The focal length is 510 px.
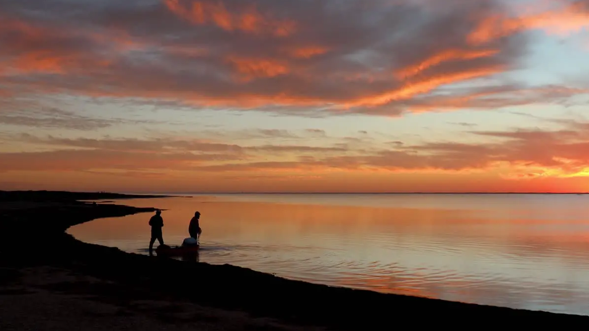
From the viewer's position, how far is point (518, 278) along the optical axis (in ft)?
102

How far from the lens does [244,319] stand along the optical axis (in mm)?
14421

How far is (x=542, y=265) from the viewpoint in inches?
1452

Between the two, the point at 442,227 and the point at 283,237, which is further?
the point at 442,227

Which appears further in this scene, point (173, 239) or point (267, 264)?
point (173, 239)

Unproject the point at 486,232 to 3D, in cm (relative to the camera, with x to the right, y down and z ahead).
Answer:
(2468, 866, 6563)

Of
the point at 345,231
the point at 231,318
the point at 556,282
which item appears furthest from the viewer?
the point at 345,231

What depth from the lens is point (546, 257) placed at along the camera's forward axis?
41.8m

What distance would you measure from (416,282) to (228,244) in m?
20.8

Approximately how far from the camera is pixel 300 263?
3433 centimetres

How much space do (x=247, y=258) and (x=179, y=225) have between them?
119 ft

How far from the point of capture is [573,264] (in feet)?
123

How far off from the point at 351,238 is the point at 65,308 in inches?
1641

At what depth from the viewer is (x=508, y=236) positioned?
61.2m

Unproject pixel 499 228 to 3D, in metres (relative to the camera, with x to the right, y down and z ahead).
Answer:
(29.50, 9.09, 73.15)

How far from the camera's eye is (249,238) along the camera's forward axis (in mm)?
51571

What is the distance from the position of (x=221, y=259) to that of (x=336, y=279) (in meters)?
9.37

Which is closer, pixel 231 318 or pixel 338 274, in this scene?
pixel 231 318

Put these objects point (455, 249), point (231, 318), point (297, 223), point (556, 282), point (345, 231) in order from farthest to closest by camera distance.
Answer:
point (297, 223), point (345, 231), point (455, 249), point (556, 282), point (231, 318)

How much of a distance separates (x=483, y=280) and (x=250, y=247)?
2018 cm

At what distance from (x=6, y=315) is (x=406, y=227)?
62.8 m

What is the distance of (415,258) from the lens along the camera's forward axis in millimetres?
39178

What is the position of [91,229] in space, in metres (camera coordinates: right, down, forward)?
(-22.95, 7.20, 57.94)
